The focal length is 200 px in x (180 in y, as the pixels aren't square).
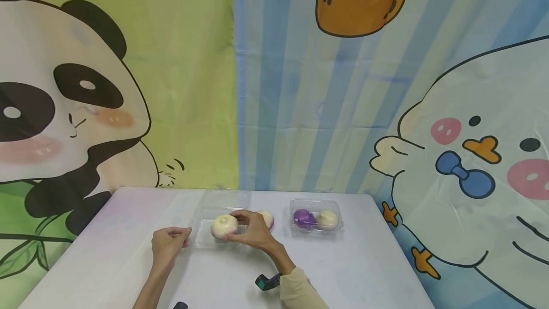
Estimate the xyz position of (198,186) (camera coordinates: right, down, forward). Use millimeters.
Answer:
(-305, 135, 782)

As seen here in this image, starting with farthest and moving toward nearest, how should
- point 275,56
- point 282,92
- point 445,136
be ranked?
1. point 445,136
2. point 282,92
3. point 275,56

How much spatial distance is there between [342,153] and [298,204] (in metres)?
0.251

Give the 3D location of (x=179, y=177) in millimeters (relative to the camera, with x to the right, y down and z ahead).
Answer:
(-354, 90, 730)

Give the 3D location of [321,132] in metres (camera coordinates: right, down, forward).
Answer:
(0.141, -0.079, 0.638)

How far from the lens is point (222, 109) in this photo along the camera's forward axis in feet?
1.851

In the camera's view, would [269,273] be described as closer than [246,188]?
Yes

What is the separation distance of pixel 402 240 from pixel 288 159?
504mm

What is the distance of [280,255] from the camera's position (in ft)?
1.646

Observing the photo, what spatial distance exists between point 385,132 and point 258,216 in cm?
51.0

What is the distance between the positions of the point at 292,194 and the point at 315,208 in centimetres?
13.3

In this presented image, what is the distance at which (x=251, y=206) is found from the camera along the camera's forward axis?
73.2cm

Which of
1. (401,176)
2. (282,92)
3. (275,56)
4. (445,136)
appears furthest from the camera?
(401,176)

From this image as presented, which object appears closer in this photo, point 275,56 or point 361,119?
point 275,56

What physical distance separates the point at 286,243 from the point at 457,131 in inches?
24.04

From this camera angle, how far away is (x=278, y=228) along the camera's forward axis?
67.7 cm

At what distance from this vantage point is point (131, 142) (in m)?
0.625

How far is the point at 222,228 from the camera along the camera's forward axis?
54.7cm

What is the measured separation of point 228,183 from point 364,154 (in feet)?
1.719

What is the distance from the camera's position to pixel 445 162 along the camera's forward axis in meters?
0.569

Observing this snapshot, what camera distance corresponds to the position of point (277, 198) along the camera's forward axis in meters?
0.781

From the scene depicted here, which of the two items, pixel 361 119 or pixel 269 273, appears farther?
pixel 361 119

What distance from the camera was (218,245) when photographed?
59.8 centimetres
